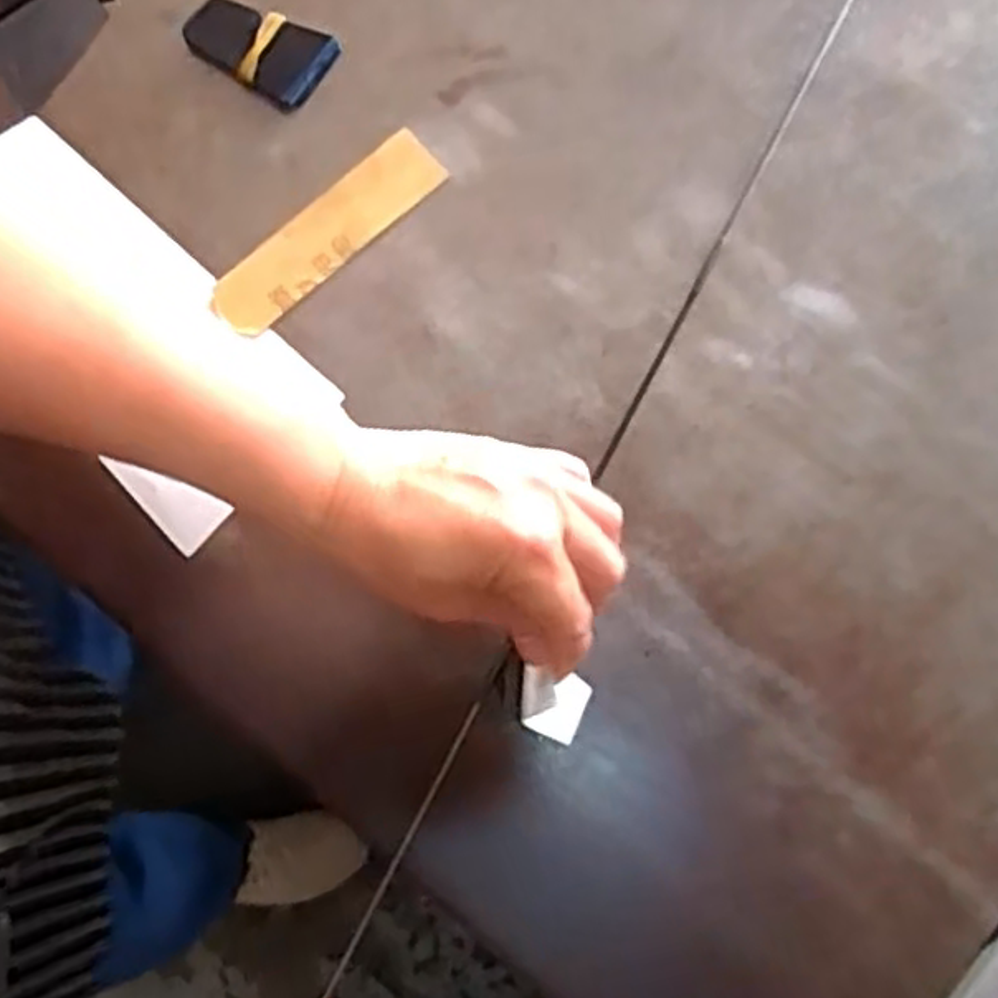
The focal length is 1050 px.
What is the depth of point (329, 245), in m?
0.48
